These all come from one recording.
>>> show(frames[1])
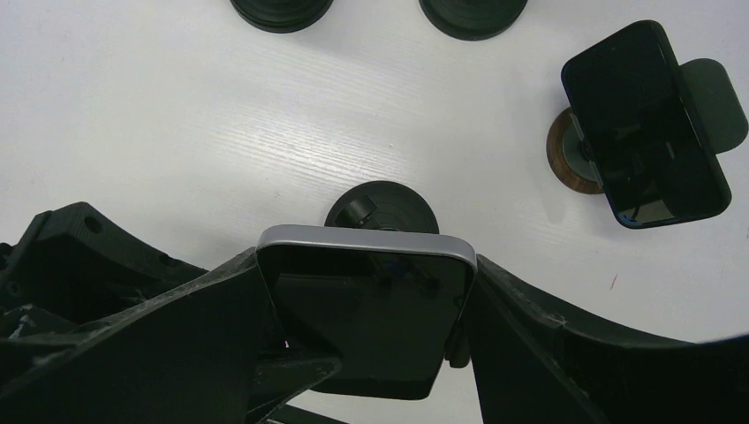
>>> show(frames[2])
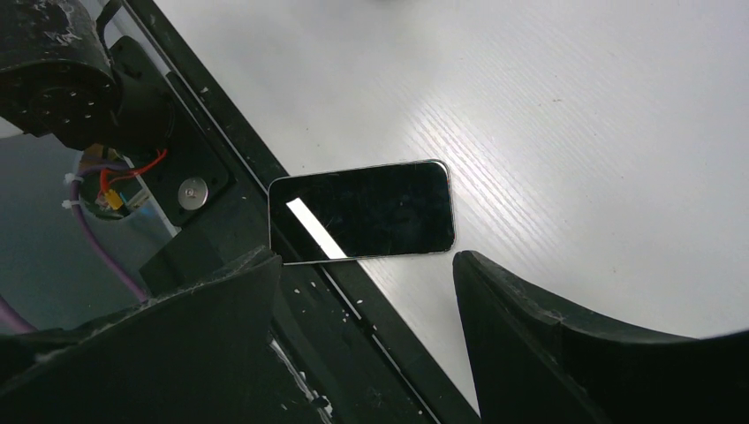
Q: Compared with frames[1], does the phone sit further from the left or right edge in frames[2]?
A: Right.
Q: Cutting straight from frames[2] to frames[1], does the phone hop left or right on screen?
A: Right.
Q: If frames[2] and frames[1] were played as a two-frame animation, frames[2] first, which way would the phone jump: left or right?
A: Right.
